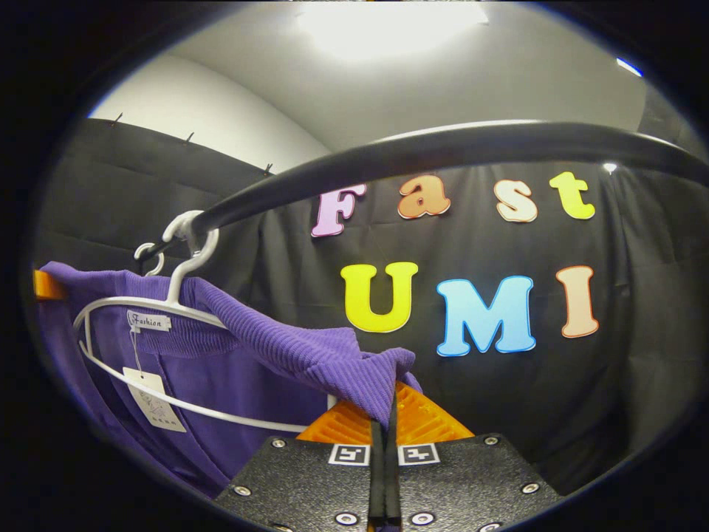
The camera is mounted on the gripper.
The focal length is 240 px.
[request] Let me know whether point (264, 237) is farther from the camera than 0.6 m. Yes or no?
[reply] yes
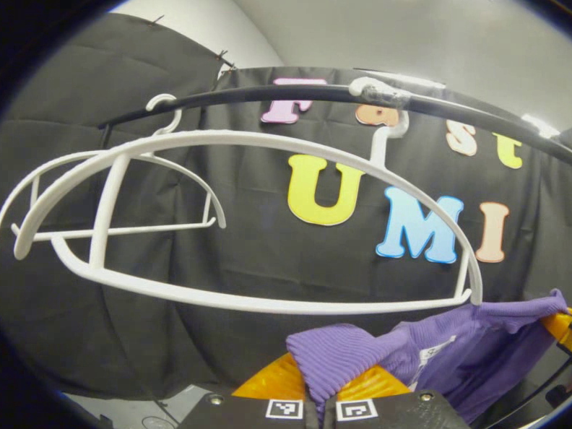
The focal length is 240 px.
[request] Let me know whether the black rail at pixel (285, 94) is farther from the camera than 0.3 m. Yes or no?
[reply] no
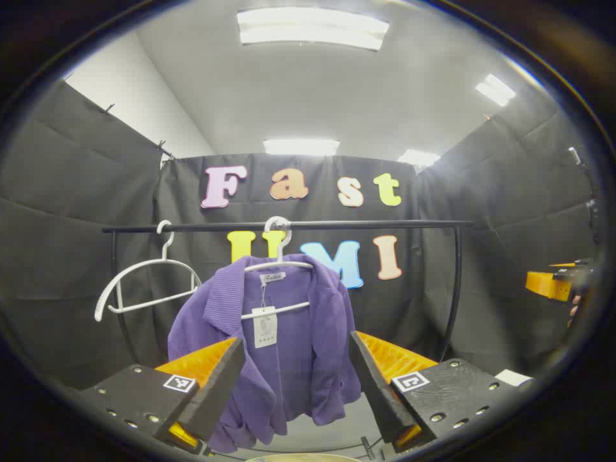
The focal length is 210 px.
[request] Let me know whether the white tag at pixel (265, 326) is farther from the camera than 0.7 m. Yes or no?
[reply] no
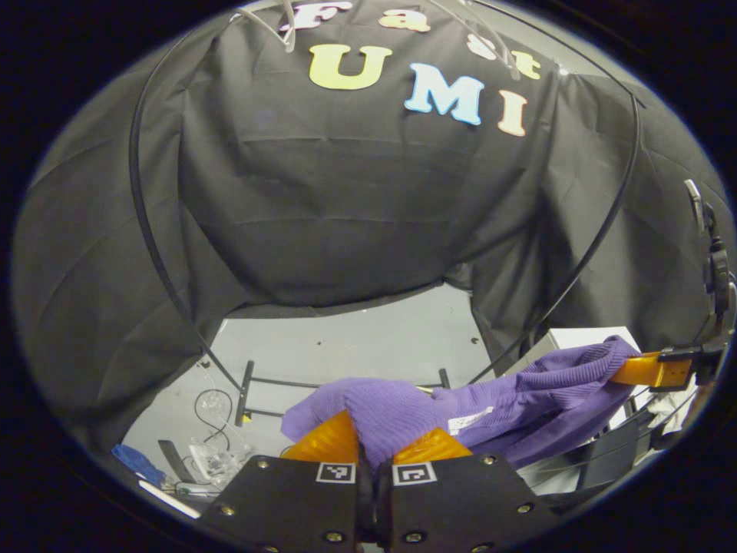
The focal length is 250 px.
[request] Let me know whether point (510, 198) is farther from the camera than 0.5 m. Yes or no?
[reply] yes
